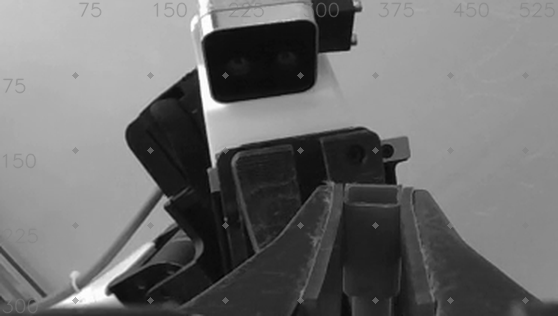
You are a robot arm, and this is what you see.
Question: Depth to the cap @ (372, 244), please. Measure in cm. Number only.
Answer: 13.2

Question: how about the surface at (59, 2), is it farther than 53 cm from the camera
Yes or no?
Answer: yes

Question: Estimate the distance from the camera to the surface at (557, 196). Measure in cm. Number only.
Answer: 69.4

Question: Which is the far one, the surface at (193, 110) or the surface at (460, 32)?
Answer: surface at (460, 32)

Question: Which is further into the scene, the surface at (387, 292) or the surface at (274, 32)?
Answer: surface at (274, 32)

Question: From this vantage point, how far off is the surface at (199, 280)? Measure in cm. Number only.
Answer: 34.7

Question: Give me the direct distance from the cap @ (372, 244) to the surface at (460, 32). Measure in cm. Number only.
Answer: 57.9

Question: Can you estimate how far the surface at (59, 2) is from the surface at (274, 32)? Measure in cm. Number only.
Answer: 54.7

